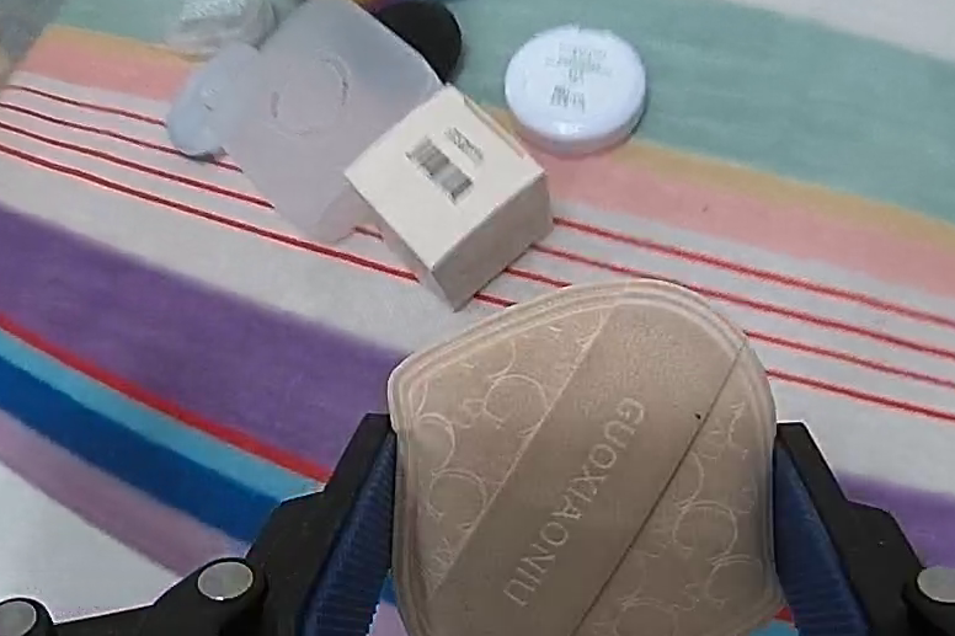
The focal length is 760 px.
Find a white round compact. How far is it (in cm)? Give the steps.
Location: (575, 89)
Edges: (505, 90), (646, 90)
Apparent size = 646 - 505 = 141 px
Actual size ≈ 5.6 cm
Distance from the camera = focal length × actual size / apparent size = 760 × 5.6 / 141 = 30.2 cm
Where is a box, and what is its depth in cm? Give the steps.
Location: (446, 183)
Edges: (396, 122), (512, 260)
Apparent size = √((512 - 396)² + (260 - 122)²) = 180 px
Actual size ≈ 6.4 cm
Distance from the camera = focal length × actual size / apparent size = 760 × 6.4 / 180 = 27.0 cm
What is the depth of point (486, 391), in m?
0.11
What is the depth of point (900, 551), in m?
0.08
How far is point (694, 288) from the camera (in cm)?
27.6
